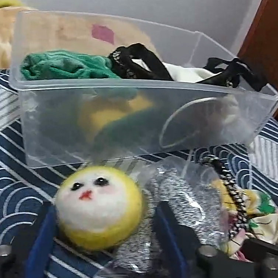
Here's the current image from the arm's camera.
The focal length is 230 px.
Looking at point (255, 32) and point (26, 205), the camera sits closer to point (26, 205).
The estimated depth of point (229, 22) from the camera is 1941 mm.
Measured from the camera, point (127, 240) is 116 mm away.
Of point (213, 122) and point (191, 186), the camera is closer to point (191, 186).
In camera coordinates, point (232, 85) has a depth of 177 mm.
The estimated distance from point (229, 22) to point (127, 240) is 2393 mm.
